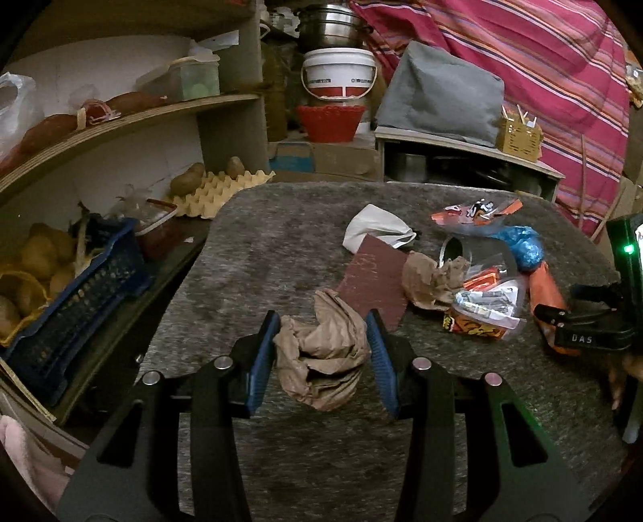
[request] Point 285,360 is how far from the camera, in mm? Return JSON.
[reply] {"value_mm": 96}
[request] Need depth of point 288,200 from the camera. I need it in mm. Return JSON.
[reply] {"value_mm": 395}
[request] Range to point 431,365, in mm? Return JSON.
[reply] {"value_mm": 72}
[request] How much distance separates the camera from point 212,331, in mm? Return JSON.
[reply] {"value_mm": 196}
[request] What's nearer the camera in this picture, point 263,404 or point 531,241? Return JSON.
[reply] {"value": "point 263,404"}
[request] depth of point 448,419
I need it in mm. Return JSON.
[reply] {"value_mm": 49}
